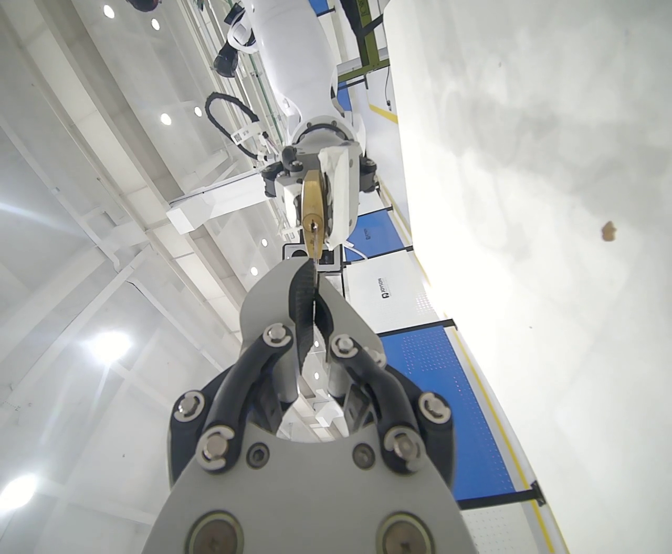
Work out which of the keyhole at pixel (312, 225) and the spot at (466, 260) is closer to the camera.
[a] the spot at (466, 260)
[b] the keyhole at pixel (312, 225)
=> b
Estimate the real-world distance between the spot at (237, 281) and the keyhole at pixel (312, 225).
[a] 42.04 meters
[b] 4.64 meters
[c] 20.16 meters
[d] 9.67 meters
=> b
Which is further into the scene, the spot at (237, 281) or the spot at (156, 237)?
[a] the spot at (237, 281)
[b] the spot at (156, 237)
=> a
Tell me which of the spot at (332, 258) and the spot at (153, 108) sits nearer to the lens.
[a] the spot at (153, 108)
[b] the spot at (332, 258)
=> b
